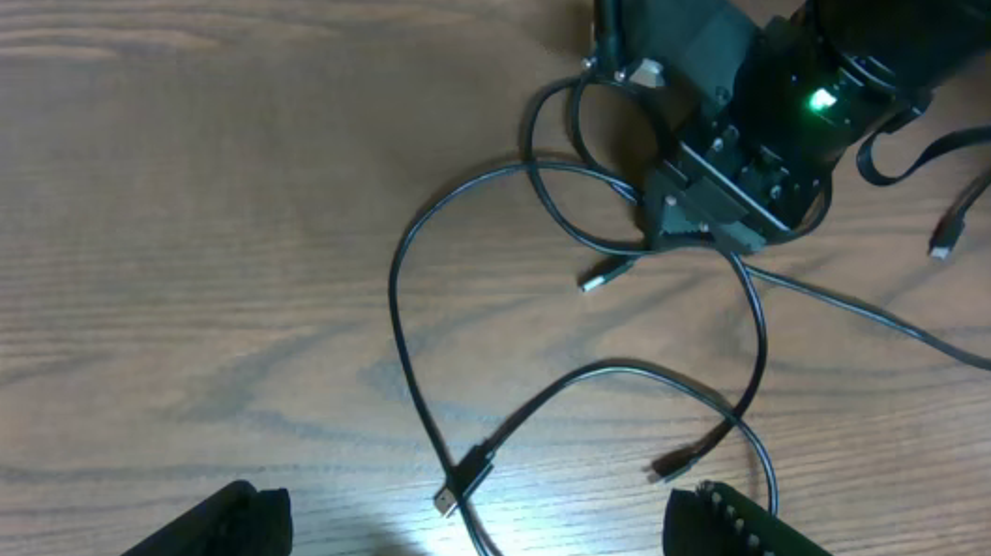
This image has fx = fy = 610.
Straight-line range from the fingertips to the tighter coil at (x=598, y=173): thirty-one centimetres.
